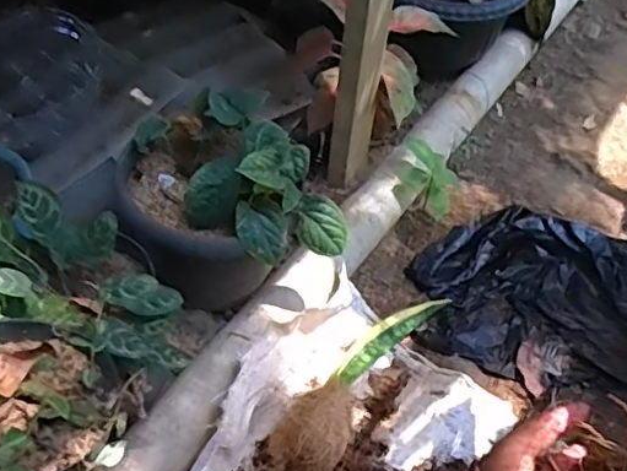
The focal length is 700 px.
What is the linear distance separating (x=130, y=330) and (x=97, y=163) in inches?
20.41

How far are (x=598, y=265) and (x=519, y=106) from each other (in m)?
0.461

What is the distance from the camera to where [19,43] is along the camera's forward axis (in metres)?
1.277

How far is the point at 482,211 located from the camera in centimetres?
124.0

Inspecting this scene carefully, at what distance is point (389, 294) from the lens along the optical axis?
3.634 ft

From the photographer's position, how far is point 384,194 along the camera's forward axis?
1143mm

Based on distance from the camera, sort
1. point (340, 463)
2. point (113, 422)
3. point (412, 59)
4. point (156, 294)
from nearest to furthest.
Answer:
point (113, 422)
point (156, 294)
point (340, 463)
point (412, 59)

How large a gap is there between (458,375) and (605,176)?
647mm

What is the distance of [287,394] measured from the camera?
0.957 meters

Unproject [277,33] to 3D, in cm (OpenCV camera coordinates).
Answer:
(-6.9, -40.4, 145.5)

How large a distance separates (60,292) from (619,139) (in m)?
1.190

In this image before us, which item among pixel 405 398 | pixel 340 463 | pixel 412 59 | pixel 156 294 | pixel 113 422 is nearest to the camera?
pixel 113 422

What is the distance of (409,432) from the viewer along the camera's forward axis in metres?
0.922

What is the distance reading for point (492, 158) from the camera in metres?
1.367

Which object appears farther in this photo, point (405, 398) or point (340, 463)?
point (405, 398)

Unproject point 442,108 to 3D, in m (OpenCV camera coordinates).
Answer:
(0.240, -0.230, 1.298)

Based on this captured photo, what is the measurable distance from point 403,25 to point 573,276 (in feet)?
1.665

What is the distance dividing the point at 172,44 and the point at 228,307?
22.93 inches

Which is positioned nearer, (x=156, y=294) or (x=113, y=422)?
(x=113, y=422)

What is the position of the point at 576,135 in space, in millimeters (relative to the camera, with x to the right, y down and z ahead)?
(557, -208, 1474)

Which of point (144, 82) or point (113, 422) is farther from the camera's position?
point (144, 82)

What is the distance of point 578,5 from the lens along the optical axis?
1843 millimetres

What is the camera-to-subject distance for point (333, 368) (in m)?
0.997
